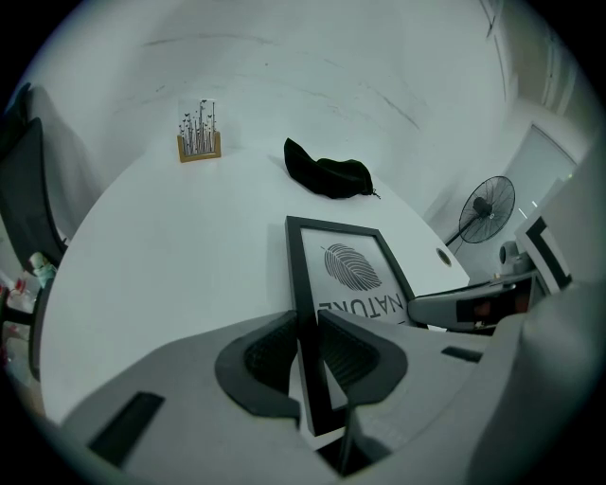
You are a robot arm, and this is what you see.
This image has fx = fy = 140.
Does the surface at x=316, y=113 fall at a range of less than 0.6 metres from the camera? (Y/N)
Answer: Y
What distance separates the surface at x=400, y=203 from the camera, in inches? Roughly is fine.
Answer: Close to 19 inches.
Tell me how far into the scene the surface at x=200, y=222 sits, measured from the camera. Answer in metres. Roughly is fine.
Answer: 0.17 metres or so.
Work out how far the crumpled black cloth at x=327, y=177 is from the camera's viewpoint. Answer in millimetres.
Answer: It's about 297 millimetres away.
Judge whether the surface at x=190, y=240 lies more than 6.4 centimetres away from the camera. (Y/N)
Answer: Y
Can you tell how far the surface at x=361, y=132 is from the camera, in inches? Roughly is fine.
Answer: I'd say 18 inches.
